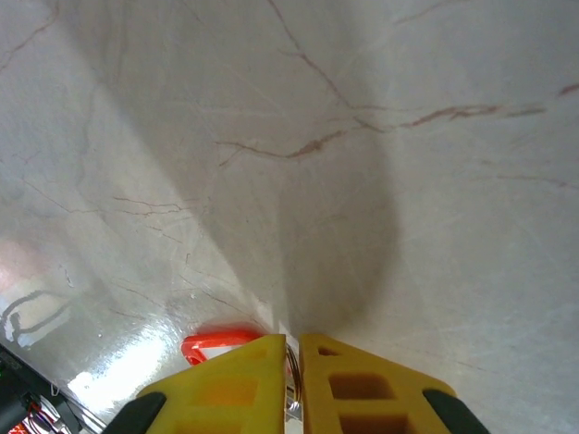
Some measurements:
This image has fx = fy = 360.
what depth is the keys at [222, 343] at Answer: approximately 11.3 centimetres
Of the two, the point at [195, 120] and the point at [43, 198], which is closest to the camera? Answer: the point at [195, 120]
Which is further into the scene, the point at [474, 311] or the point at [18, 18]? Answer: the point at [18, 18]
Is the separation between the point at [206, 378] and the camera under 5 centimetres? Answer: no
dist the keys at [222, 343] to the point at [374, 252]? Answer: approximately 6.6 centimetres
Looking at this photo, what's the depth of the point at [256, 38]? Answer: approximately 6.2 centimetres
